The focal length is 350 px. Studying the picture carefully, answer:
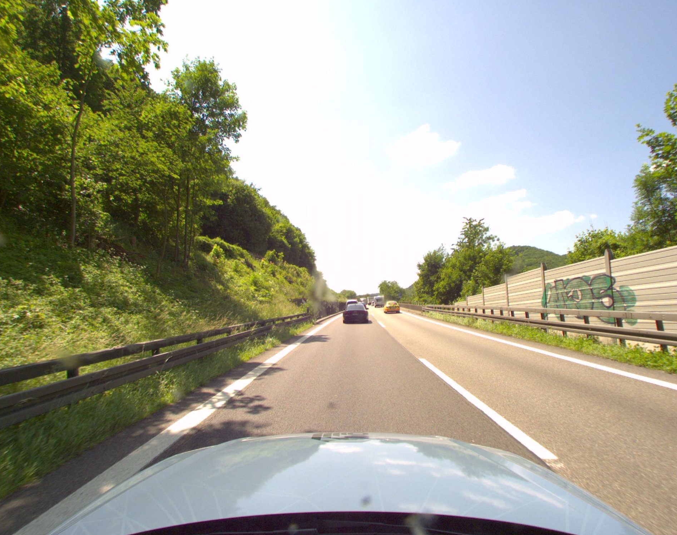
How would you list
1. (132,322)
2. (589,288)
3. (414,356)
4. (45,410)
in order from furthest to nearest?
(589,288), (132,322), (414,356), (45,410)

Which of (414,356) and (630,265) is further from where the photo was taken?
(630,265)

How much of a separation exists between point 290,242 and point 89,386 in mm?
76917

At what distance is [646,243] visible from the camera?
13706 millimetres

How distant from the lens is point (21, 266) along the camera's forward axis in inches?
451

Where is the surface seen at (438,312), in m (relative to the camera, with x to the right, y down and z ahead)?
(8.28, 3.70, 28.57)

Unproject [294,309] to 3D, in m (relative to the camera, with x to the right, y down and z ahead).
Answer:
(-3.17, 3.02, 24.78)

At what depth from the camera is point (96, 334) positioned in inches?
360

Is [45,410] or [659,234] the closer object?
[45,410]

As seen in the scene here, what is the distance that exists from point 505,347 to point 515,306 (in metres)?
9.01

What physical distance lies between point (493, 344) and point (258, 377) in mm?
8329

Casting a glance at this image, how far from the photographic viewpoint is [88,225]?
16.4 m

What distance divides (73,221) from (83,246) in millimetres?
3368

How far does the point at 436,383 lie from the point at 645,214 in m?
13.3

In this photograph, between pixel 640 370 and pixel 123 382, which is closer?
pixel 123 382

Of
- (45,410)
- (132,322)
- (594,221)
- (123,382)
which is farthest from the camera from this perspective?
(594,221)

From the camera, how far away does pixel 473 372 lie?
7.19m

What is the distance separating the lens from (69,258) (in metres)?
12.6

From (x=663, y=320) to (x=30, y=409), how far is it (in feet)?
46.0

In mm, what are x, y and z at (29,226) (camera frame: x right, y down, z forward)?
(-13074, -1671, 14768)

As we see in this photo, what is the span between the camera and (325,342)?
13.5 metres

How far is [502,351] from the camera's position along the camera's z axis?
10195 millimetres

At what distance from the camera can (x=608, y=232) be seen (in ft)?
77.6
